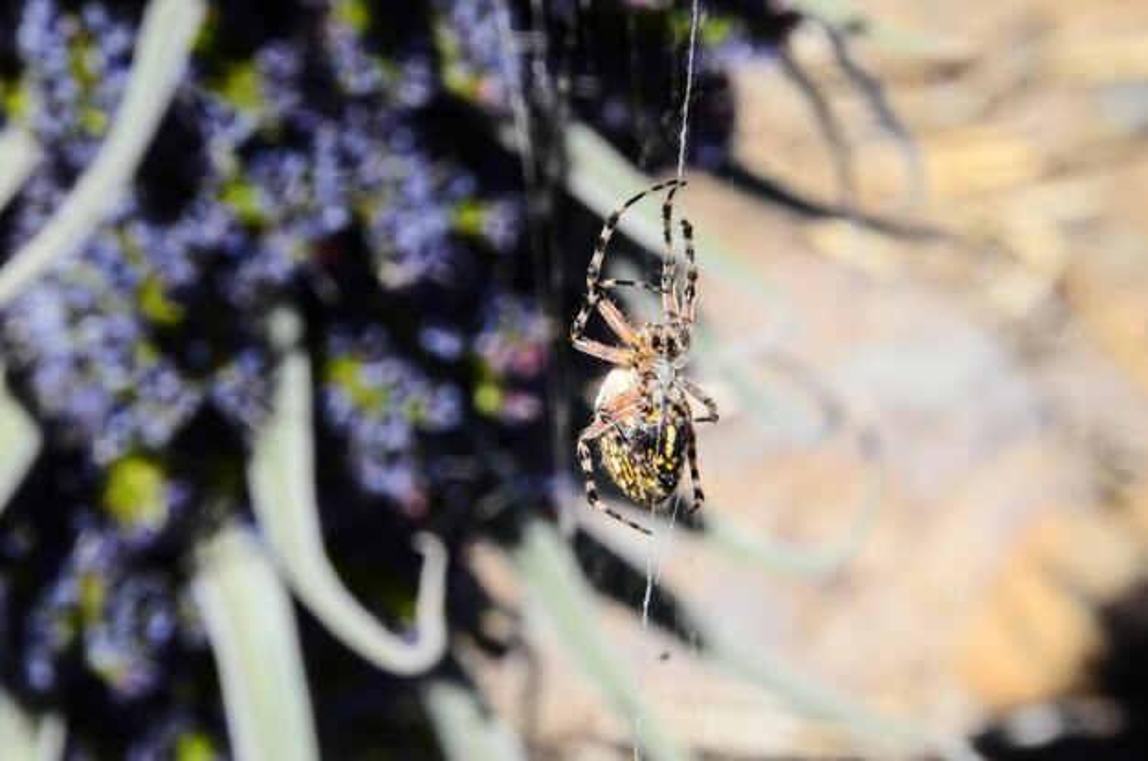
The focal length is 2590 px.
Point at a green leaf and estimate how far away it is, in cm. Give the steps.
Position in the image: (303, 529)
Opposite edges: (274, 327), (402, 672)
Span in pixels = sqrt((402 - 274)^2 + (672 - 327)^2) = 368 px
Physical span ≈ 5.7 cm
Depth = focal length * physical span / span in pixels = 2590 * 5.7 / 368 = 40.1 cm
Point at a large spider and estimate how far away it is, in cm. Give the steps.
Position in the image: (644, 378)
Opposite edges: (644, 532), (651, 187)
Span in pixels = sqrt((651 - 644)^2 + (532 - 187)^2) = 345 px
Physical span ≈ 4.9 cm
Depth = focal length * physical span / span in pixels = 2590 * 4.9 / 345 = 36.8 cm
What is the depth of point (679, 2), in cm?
39.2
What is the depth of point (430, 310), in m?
0.414
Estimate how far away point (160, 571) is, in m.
0.431
